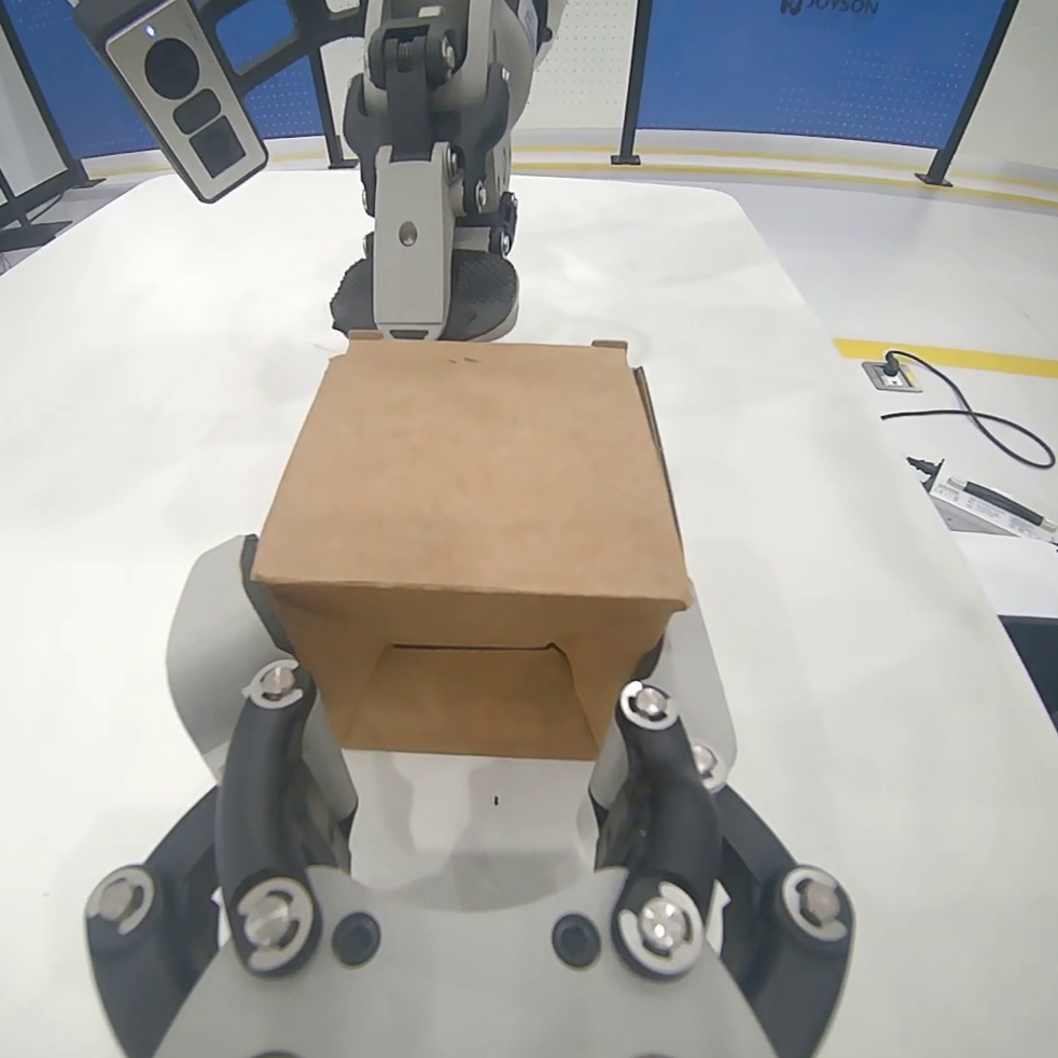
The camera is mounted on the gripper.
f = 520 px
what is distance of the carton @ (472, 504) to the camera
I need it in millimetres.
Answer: I'd estimate 101 millimetres.
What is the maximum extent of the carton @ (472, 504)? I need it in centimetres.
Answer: I'd put the carton @ (472, 504) at 11.4 centimetres.
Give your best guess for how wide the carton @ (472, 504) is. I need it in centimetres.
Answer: That'd be about 7.9 centimetres.
